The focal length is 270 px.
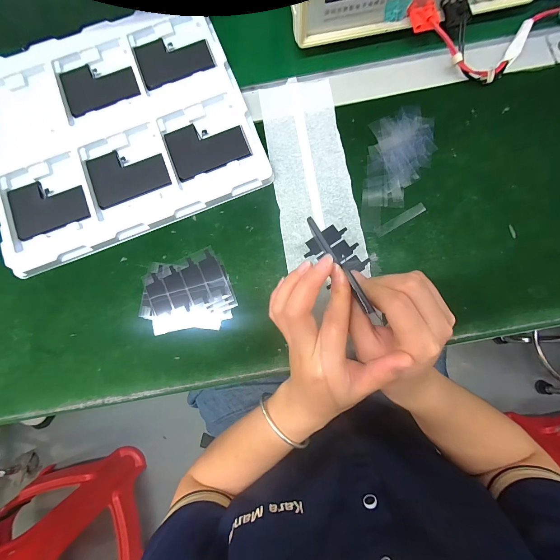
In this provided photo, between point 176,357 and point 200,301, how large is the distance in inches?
2.58

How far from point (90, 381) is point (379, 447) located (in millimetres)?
320

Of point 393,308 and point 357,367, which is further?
point 357,367

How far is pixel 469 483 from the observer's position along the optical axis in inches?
9.44

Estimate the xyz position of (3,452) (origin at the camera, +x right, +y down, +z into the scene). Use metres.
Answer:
(-0.968, 0.605, 0.950)

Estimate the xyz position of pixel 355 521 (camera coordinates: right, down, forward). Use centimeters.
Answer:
(6.0, 19.4, 21.8)

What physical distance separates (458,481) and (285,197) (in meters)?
0.324

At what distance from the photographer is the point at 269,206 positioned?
318mm

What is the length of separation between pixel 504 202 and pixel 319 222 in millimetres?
207

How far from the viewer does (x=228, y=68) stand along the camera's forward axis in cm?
33.8

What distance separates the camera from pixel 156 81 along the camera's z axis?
34.0cm

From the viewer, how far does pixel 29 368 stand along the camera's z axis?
0.304 m

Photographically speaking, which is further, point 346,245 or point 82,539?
point 82,539

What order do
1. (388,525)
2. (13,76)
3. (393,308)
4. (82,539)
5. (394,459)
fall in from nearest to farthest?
(393,308)
(388,525)
(394,459)
(13,76)
(82,539)

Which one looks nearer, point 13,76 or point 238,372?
point 238,372

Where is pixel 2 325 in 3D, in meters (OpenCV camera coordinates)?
(-0.319, 0.052, 0.312)

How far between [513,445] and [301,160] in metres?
0.376

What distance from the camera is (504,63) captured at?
1.055 feet

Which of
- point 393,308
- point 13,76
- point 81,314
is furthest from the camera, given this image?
point 13,76

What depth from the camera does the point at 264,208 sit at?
1.045 ft

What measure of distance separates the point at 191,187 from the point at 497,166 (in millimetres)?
353

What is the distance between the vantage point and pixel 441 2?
0.310 m

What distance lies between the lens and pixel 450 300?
0.967 ft
